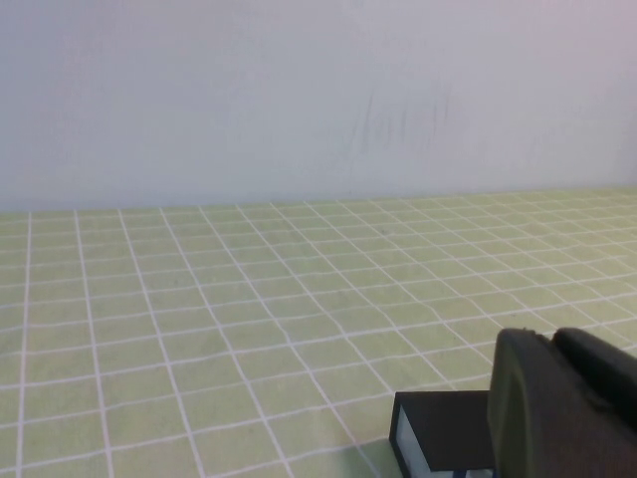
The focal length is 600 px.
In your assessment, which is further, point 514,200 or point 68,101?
point 514,200

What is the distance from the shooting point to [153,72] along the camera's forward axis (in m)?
0.695

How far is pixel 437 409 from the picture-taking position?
0.343 meters

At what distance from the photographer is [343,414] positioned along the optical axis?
40.7cm

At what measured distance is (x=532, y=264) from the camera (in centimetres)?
69.3

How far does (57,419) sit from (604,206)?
2.763 feet

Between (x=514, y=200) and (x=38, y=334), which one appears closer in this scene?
(x=38, y=334)

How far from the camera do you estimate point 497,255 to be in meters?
0.712

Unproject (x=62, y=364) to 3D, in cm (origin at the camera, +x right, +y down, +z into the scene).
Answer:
(-18.3, 8.5, 43.9)

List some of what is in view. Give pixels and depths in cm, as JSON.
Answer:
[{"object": "white wall", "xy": [300, 91], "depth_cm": 77.3}]

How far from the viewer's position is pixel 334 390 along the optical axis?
0.431 metres

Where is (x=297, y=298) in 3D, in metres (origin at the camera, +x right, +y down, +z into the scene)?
(-0.017, 0.048, 0.564)

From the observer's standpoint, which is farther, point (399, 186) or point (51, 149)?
point (399, 186)

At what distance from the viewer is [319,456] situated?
36.7cm

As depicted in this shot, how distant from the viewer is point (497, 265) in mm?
685

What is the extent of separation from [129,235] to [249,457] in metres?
0.382

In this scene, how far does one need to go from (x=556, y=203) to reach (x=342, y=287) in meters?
0.492

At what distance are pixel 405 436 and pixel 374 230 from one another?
0.438 m
